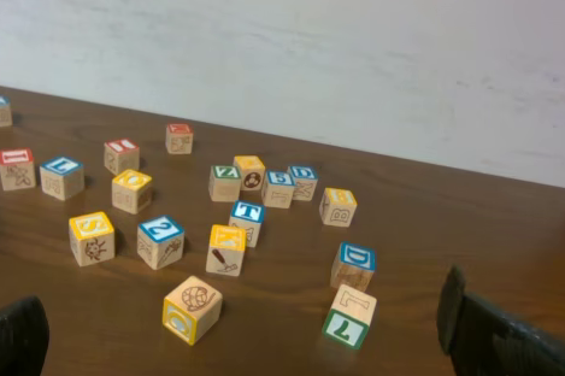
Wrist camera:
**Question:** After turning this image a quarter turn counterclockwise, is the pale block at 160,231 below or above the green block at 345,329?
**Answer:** below

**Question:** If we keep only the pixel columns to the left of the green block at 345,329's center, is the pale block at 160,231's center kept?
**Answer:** yes

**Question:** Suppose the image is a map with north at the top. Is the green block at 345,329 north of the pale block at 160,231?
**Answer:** no

